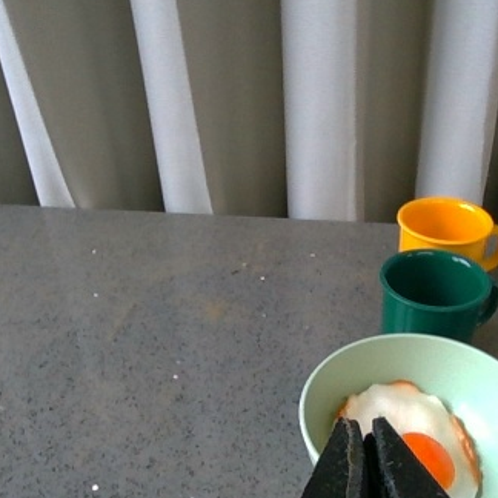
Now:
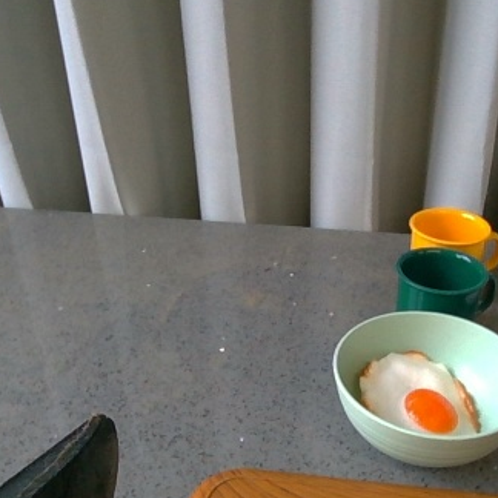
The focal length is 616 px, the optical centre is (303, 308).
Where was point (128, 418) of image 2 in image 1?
[56, 473]
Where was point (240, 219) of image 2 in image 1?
[207, 209]
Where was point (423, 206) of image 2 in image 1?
[414, 194]
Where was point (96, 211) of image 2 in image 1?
[44, 204]
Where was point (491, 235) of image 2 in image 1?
[492, 231]
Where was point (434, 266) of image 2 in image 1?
[425, 275]
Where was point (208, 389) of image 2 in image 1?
[155, 431]
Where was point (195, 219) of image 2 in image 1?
[156, 210]
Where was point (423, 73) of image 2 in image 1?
[412, 37]
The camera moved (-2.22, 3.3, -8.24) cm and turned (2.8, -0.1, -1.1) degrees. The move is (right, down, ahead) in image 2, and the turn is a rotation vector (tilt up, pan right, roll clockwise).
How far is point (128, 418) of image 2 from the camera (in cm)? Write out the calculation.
Same point in image 1: (56, 473)
Lens distortion: small
With the camera's turn undone = (56, 473) rotated by (-2.8, 0.1, 1.1) degrees = (50, 501)
Disparity in y = 501 - 418 = 83 px
Pixels from centre = 501 - 308 = 193 px
Depth = (focal length * move down - pixels from centre * move ahead) / disparity = (616 * 3.3 - 193 * (-8.24)) / 83 = (2032.8 - (-1590.32)) / 83 = 3623.12 / 83 = 43.7 cm
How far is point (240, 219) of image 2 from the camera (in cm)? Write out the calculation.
Same point in image 1: (207, 209)
Lens distortion: small
With the camera's turn undone = (207, 209) rotated by (-2.8, 0.1, 1.1) degrees = (210, 238)
Disparity in x = 210 - 240 = -30 px
Pixels from centre = 210 - 303 = -93 px
Depth = (focal length * move right - pixels from centre * move ahead) / disparity = (616 * (-2.22) - (-93) * (-8.24)) / (-30) = (-1367.52 - 766.32) / (-30) = -2133.84 / (-30) = 71.1 cm
